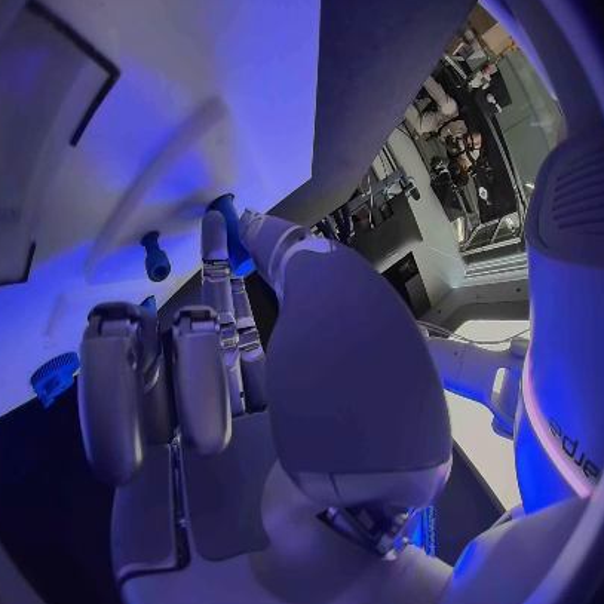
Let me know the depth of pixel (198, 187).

92 mm

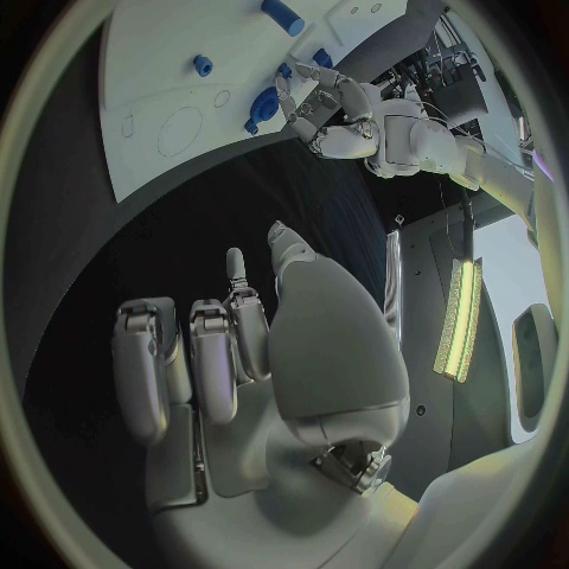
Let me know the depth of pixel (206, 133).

179 mm

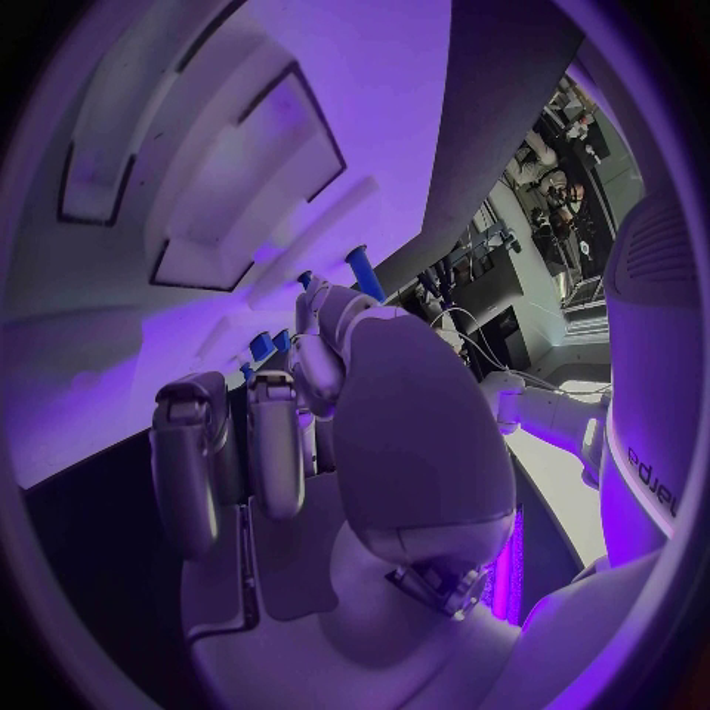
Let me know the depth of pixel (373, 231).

151 mm

